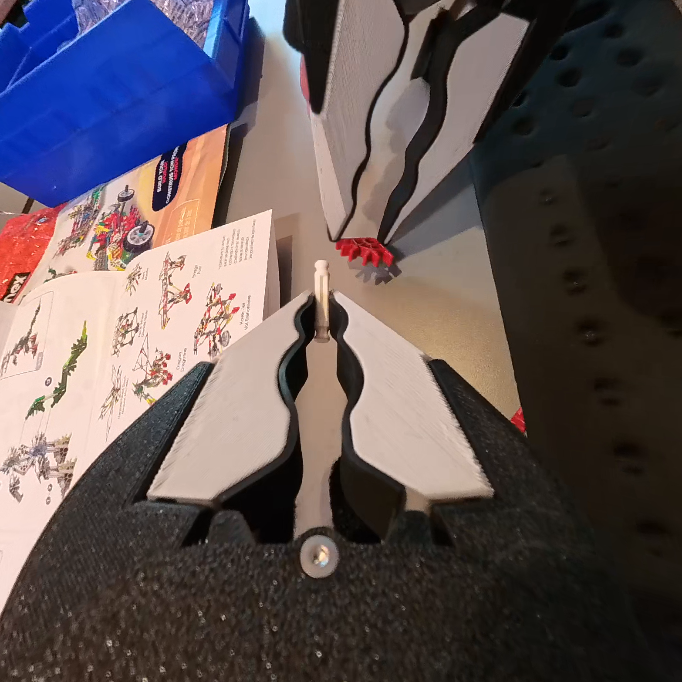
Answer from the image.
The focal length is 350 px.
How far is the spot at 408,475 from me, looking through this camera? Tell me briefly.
About 0.068 m from the camera.

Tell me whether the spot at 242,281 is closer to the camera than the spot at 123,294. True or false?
true

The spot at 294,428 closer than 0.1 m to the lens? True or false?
true

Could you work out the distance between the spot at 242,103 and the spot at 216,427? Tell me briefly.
Straight line: 0.346 m.

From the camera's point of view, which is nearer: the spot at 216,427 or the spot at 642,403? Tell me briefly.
The spot at 216,427 is in front.

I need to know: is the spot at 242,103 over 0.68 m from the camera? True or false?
false

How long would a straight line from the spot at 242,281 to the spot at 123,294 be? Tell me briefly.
~0.111 m

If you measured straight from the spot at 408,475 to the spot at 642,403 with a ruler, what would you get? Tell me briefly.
roughly 0.099 m

